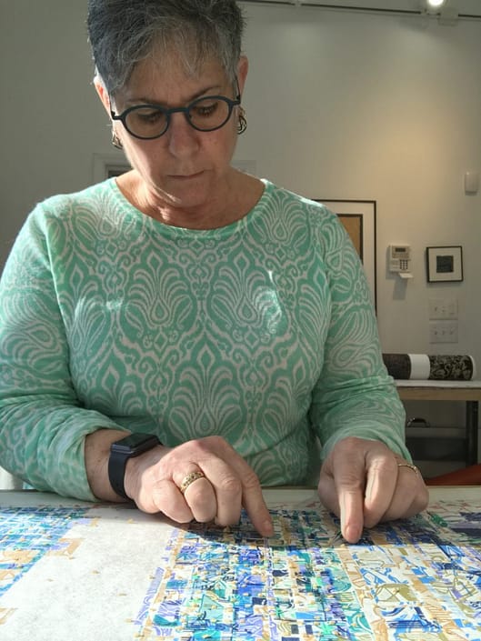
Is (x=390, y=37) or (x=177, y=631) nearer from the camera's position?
(x=177, y=631)

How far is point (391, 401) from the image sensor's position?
90cm

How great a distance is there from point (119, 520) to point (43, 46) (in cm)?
381

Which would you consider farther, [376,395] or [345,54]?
[345,54]

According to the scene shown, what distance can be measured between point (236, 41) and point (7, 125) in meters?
3.32

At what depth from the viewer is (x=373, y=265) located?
3.88 metres

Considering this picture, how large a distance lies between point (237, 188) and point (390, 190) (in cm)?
312

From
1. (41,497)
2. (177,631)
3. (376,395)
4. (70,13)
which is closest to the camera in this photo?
(177,631)

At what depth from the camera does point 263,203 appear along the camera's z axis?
1.02 metres

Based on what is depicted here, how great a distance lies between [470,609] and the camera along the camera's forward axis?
0.44 m

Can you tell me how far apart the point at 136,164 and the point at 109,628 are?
0.66 metres

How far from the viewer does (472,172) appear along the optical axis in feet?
13.0

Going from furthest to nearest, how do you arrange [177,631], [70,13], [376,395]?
[70,13] > [376,395] > [177,631]

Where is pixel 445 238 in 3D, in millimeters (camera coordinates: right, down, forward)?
(1273, -509, 3943)

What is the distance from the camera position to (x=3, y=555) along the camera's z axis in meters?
0.54

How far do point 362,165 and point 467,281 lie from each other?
98 cm

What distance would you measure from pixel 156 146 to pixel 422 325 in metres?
3.28

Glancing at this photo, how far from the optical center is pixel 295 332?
91cm

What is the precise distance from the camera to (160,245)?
955mm

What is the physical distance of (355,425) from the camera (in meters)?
0.80

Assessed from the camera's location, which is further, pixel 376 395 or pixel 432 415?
pixel 432 415

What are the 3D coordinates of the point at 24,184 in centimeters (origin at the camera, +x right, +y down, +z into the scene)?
(-129, -81, 378)

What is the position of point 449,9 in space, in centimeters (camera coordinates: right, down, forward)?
(129, -192, 391)
